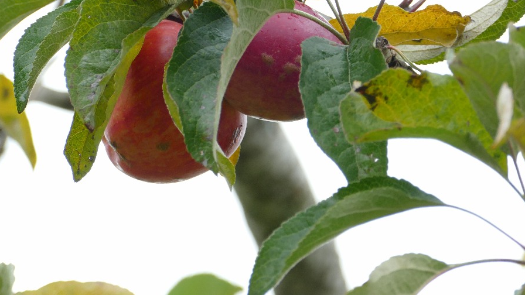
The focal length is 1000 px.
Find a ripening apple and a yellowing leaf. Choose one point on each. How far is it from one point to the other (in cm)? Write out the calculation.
Ripening apple: pixel (153, 122), depth ~ 47.7 cm
Yellowing leaf: pixel (414, 24), depth ~ 47.8 cm
Offset in the image plane ~ 13.2 cm
Depth offset = 47.8 - 47.7 = 0.1 cm
Total distance = sqrt(offset in the image plane**2 + depth offset**2) = sqrt(13.2**2 + 0.1**2) = 13.2 cm
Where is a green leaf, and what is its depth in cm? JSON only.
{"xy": [214, 66], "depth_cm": 40.8}
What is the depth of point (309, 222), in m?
0.375
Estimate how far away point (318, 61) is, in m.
0.410
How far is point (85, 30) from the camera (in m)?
0.424
